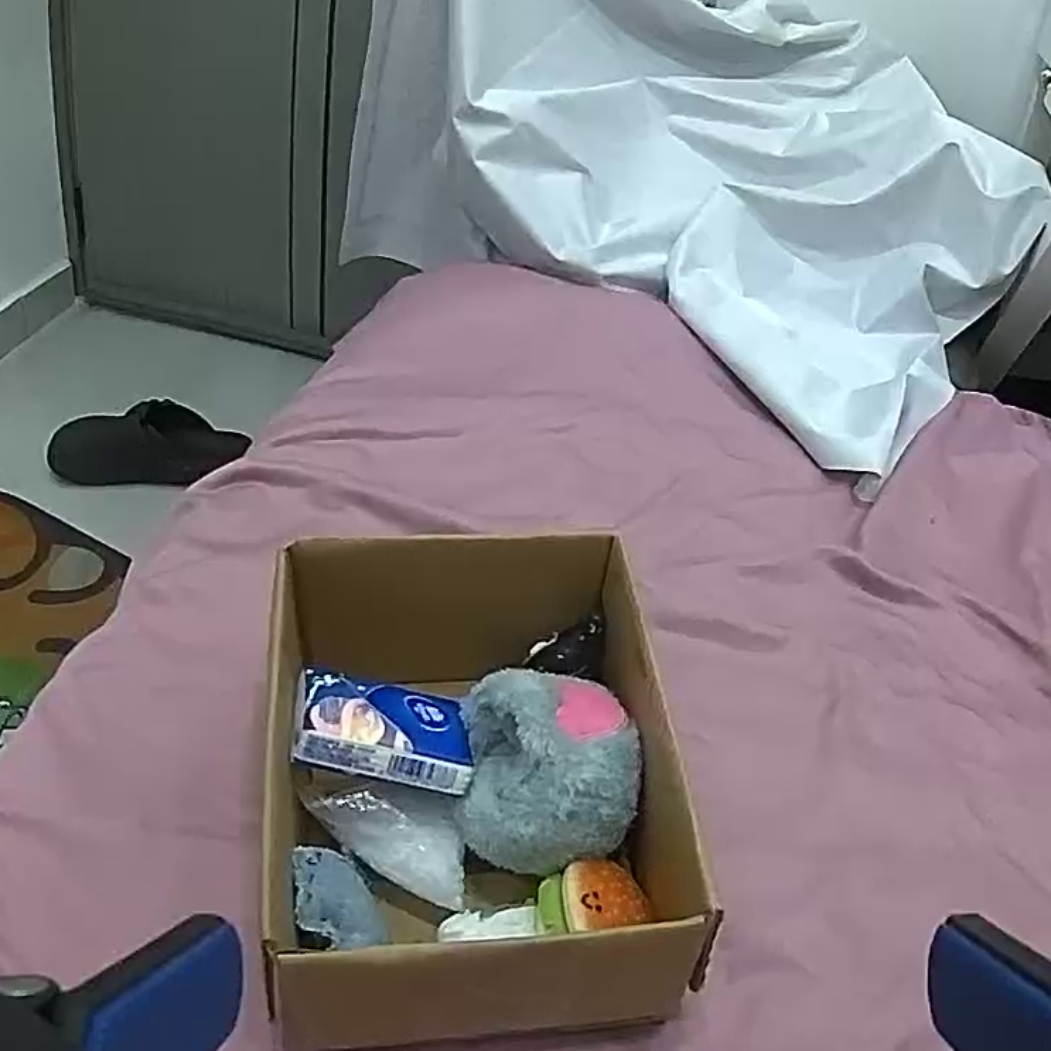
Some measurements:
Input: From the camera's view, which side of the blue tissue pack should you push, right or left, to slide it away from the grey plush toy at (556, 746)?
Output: right
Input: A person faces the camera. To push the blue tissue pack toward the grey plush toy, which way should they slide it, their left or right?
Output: left
